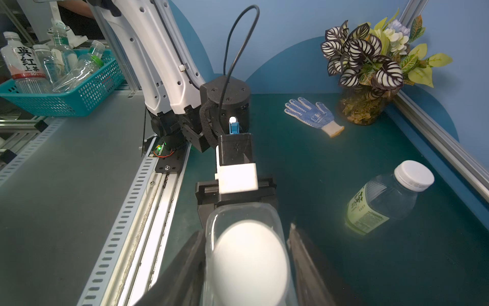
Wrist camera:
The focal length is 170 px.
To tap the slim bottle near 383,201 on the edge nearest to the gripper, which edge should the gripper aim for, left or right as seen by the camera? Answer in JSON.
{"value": "left"}
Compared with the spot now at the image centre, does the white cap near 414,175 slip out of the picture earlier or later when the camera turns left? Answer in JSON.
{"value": "earlier"}
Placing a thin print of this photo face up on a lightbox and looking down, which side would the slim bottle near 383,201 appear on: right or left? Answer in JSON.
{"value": "right"}
